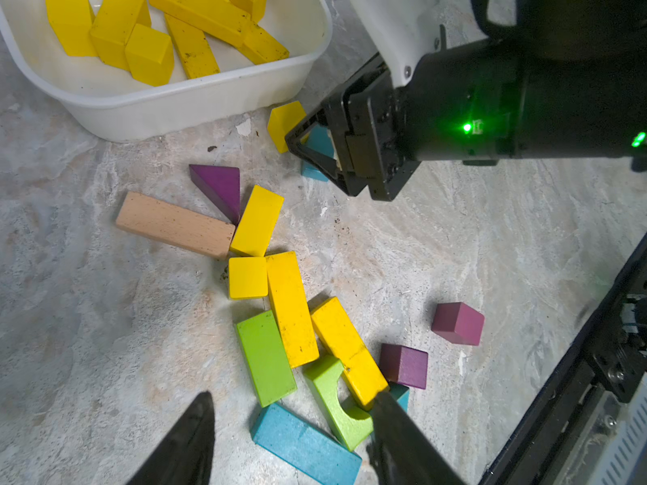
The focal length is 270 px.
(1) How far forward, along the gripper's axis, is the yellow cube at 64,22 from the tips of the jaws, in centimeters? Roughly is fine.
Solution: 21 cm
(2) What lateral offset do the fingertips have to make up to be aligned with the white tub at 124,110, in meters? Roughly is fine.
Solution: 0.12 m to the left
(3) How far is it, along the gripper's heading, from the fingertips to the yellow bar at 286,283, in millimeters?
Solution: 136 mm
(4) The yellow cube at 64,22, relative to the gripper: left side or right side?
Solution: left
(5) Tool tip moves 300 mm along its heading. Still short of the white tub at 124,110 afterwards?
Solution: no
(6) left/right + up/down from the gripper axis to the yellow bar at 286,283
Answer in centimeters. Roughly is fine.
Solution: 1 cm to the left, then 5 cm down
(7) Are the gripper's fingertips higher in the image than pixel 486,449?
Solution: yes
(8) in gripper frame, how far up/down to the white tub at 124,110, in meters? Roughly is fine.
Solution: 0.08 m up
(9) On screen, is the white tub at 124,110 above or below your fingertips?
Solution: above
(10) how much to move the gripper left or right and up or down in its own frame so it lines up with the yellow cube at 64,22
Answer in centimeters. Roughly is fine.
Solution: 18 cm to the left, then 14 cm up
